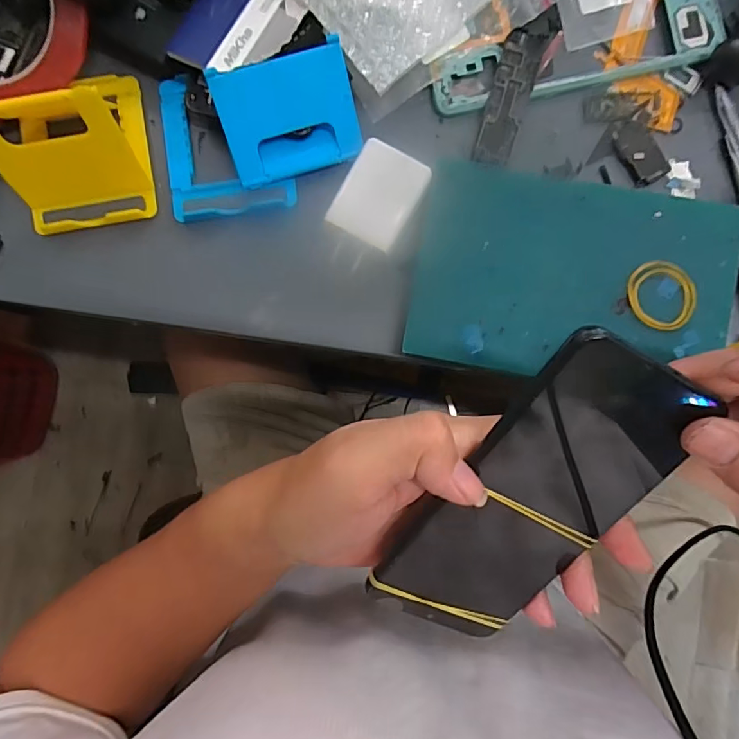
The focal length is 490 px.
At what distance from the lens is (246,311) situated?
28.4cm

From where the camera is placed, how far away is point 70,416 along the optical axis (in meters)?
0.995

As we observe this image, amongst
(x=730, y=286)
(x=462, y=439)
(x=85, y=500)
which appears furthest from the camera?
(x=85, y=500)

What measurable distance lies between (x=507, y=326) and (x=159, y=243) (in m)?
0.201

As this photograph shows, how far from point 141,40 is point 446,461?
0.273 meters

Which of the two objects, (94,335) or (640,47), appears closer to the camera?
(640,47)

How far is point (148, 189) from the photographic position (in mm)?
280

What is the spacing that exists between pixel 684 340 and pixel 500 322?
0.096 meters

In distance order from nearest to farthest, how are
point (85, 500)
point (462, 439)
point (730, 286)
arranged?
point (462, 439) → point (730, 286) → point (85, 500)

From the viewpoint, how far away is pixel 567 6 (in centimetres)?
27.7

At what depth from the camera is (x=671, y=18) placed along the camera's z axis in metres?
0.275

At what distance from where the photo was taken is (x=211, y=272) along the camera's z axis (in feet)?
0.933

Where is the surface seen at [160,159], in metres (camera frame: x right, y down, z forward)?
(-0.119, -0.120, 0.282)

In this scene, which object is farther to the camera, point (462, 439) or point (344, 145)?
point (344, 145)

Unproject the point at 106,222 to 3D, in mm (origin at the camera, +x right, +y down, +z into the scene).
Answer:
(-146, -82, 274)

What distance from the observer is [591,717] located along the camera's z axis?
23.4 centimetres

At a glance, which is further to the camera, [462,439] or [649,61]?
[649,61]

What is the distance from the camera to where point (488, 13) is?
27.4 centimetres

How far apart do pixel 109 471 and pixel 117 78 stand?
0.888m

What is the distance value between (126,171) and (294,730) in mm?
283

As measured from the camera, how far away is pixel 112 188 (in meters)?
0.272

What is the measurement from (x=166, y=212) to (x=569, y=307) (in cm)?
22.9

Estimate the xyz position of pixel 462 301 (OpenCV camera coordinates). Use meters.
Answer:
(0.049, -0.036, 0.262)
